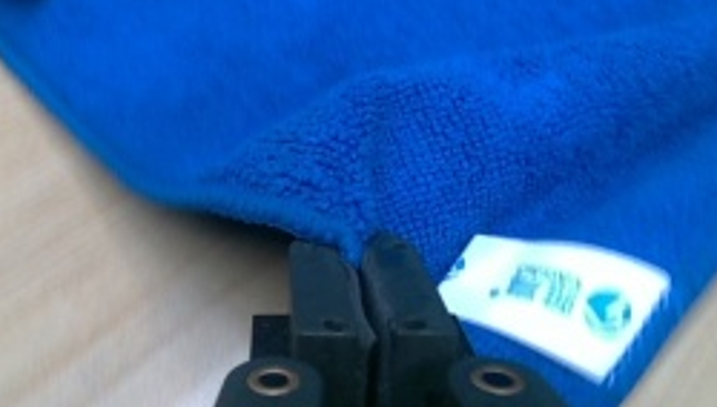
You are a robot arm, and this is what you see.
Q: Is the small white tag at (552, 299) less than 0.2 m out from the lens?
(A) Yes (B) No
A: A
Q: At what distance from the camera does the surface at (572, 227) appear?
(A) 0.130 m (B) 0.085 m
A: A
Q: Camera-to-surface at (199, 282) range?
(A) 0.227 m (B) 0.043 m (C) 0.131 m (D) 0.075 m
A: C
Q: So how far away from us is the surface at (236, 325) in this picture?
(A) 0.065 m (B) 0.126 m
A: B
